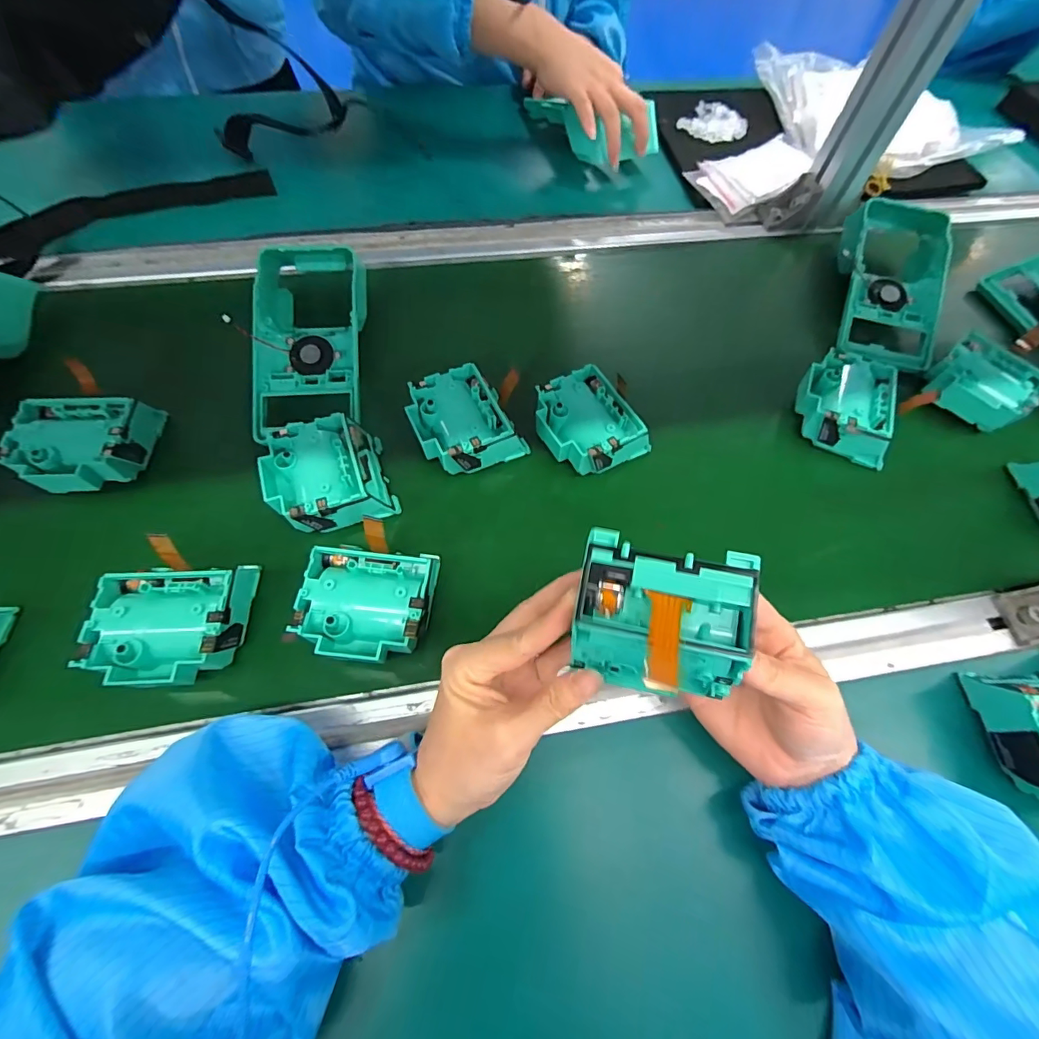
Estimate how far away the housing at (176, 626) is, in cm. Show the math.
Opposite edges: (79, 632), (248, 624)
Actual size ≈ 10.3 cm
Size in pixels = sqrt((248 - 79)^2 + (632 - 624)^2) = 169 px
Focal length ≈ 480 px
Depth = focal length * actual size / size in pixels = 480 * 10.3 / 169 = 29.3 cm
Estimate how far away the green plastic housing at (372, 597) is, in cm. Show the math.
Opposite edges: (294, 603), (432, 603)
Actual size ≈ 8.7 cm
Size in pixels = 432 - 294 = 138 px
Depth = focal length * actual size / size in pixels = 480 * 8.7 / 138 = 30.3 cm
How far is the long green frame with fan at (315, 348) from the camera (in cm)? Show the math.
Opposite edges: (266, 248), (266, 443)
Actual size ≈ 16.0 cm
Size in pixels = 443 - 248 = 195 px
Depth = focal length * actual size / size in pixels = 480 * 16.0 / 195 = 39.4 cm
